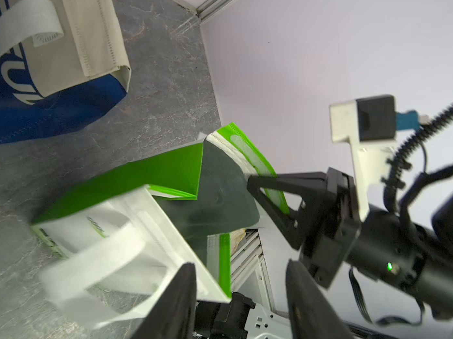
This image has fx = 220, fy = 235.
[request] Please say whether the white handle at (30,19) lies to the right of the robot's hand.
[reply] Nope
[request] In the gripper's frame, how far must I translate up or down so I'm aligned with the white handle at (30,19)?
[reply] The gripper's vertical error to the white handle at (30,19), expressed in its own frame, is 3.8 in up.
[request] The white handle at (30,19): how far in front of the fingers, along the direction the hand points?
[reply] For the fingertips to be even with the white handle at (30,19), the arm must advance 5.1 in.
